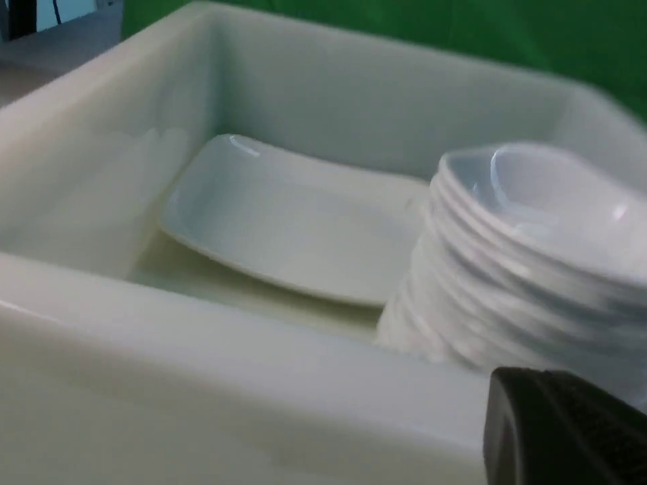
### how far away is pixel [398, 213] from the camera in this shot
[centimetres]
That's 53.7 cm.

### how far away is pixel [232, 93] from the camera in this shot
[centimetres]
That's 59.7 cm.

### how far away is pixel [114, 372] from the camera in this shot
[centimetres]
That's 16.9 cm.

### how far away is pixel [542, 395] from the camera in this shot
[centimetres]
That's 10.2 cm.

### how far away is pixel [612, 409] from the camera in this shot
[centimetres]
That's 9.9 cm.

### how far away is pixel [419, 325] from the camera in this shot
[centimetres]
That's 30.7 cm.

